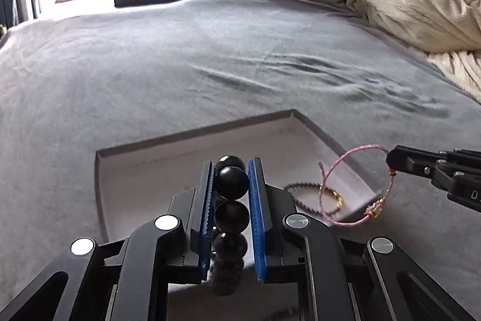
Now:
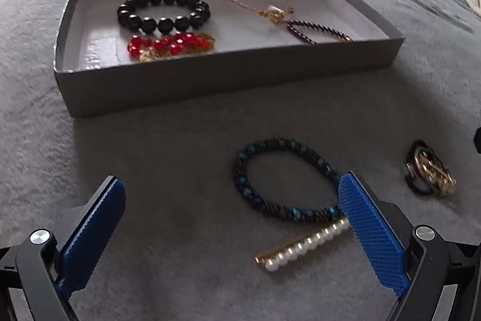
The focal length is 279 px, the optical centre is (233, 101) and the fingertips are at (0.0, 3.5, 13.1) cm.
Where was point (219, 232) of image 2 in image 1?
out of view
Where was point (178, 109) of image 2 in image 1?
[213, 296]
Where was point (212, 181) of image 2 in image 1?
out of view
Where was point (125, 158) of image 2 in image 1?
out of view
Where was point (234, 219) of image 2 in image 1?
out of view
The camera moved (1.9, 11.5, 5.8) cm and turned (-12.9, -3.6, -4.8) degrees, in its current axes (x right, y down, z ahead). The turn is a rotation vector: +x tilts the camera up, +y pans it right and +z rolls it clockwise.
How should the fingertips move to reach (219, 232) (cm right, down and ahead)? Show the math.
Match in image 1: out of view, so can't triangulate
Depth ≈ 12.1 cm
Right of the camera ≈ -0.7 cm
Down from the camera ≈ 6.2 cm
From the fingertips = (right, down, depth) - fingertips = (-0.7, 6.2, 12.1) - (0.0, 3.5, 13.1) = (-0.7, 2.7, -1.0) cm
Would closing now pinch that exact spot? no
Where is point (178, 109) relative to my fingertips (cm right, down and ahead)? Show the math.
Match in image 1: (213, 296)
Lens distortion: too large to triangulate
Depth ≈ 17.3 cm
Right of the camera = (x - centre x) × depth / focal length = (178 - 233) × 17.3 / 279 = -3.4 cm
Down from the camera = (y - centre y) × depth / focal length = (109 - 101) × 17.3 / 279 = 0.5 cm
From the fingertips = (right, down, depth) - fingertips = (-3.4, 0.5, 17.3) - (0.0, 3.5, 13.1) = (-3.4, -3.0, 4.2) cm
Would closing now pinch that exact spot? no
